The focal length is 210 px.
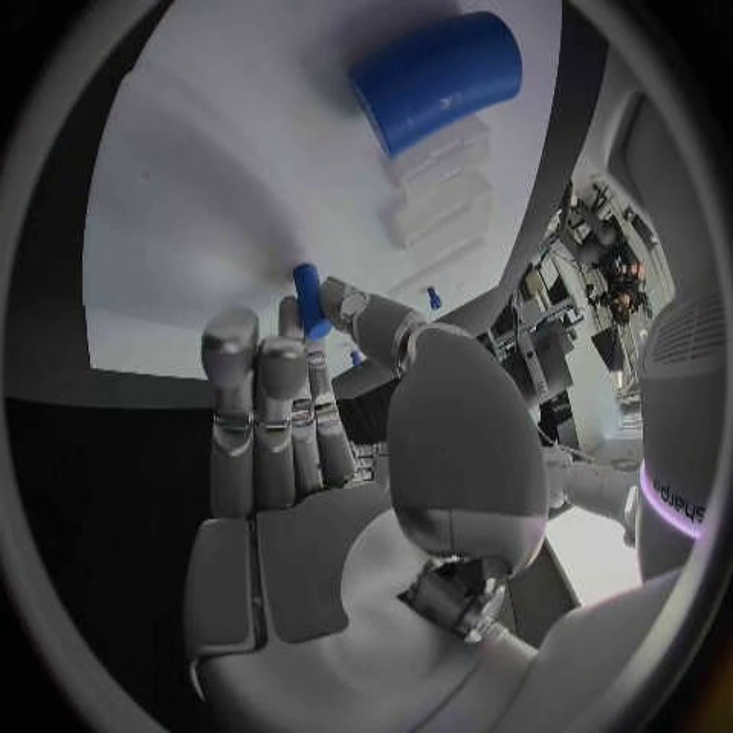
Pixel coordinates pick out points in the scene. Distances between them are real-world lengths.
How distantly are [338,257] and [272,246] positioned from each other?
0.162ft

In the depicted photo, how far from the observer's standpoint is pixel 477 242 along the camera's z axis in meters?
0.172

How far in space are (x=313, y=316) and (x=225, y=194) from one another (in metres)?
0.071

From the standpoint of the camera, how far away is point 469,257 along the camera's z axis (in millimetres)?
187

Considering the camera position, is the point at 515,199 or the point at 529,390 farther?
the point at 529,390

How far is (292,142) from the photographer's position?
0.218 ft

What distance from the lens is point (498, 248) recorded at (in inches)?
7.75

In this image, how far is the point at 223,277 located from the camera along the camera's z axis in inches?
4.13

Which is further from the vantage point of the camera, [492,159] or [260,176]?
[492,159]

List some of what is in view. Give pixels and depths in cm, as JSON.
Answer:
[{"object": "small blue peg", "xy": [310, 300], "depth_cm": 11.9}]

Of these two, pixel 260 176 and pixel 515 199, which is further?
pixel 515 199

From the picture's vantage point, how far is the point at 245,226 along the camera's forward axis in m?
0.088

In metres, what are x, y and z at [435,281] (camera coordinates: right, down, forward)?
(0.082, -0.075, 0.211)

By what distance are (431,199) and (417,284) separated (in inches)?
3.50

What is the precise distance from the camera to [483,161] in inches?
3.75

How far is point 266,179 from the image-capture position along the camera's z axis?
74mm

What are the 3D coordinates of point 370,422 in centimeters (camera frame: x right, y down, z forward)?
(9.3, 45.5, 207.8)
